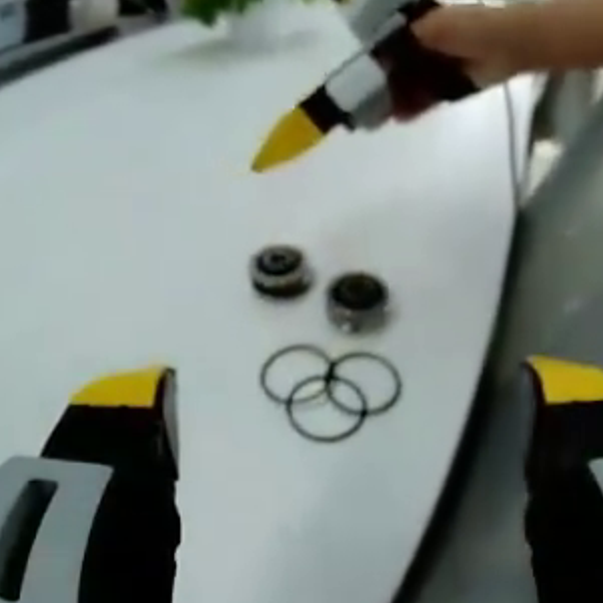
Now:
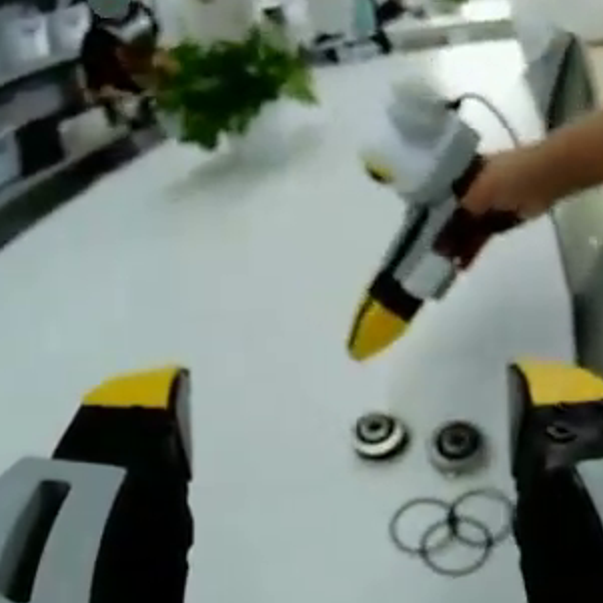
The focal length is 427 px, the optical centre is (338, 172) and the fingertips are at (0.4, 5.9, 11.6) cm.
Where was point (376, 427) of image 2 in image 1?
[279, 259]
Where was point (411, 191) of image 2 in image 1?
[362, 5]
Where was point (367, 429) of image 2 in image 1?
[270, 260]
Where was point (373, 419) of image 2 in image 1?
[279, 252]
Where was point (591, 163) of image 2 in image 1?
[556, 43]
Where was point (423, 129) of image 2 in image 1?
out of view
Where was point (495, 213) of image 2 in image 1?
[446, 57]
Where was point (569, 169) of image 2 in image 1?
[532, 43]
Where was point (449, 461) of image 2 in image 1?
[344, 311]
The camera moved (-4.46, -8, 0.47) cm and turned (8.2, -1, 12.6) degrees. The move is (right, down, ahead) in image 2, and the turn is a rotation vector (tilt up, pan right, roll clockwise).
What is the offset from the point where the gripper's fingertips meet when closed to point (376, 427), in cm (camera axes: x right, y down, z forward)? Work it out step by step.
Match in image 1: (279, 259)
Lens distortion: too large to triangulate
Depth by eye ~ 27.3 cm
Right of the camera ~ 2.7 cm
Down from the camera ~ 18.7 cm
Offset = (right, down, depth) - fingertips = (2.7, 18.7, 27.3) - (0.4, 5.9, 11.6) = (2.3, 12.8, 15.7) cm
If I closed now, would that point be between the fingertips? no
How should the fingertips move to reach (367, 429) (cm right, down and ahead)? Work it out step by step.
Match in image 1: (270, 260)
Lens distortion: too large to triangulate
Depth by eye ~ 27.2 cm
Right of the camera ~ 2.1 cm
Down from the camera ~ 18.9 cm
Offset = (right, down, depth) - fingertips = (2.1, 18.9, 27.2) - (0.4, 5.9, 11.6) = (1.7, 13.0, 15.6) cm
If I closed now, would that point be between the fingertips? no
